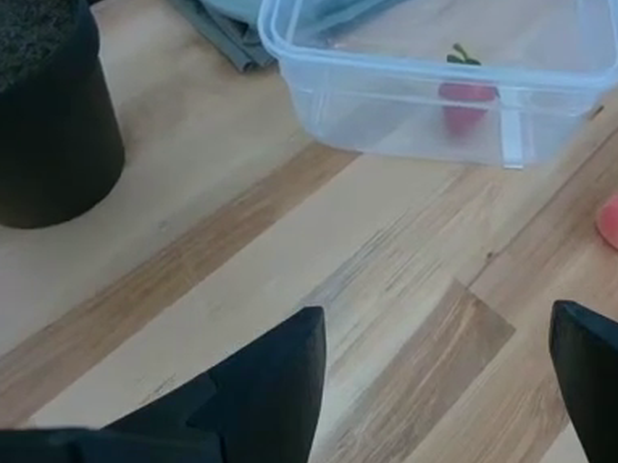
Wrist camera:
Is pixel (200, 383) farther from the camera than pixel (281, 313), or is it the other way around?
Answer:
The farther one is pixel (281, 313).
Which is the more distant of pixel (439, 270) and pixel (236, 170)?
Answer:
Farther: pixel (236, 170)
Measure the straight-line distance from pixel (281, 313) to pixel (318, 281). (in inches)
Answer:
It comes to 1.0 in.
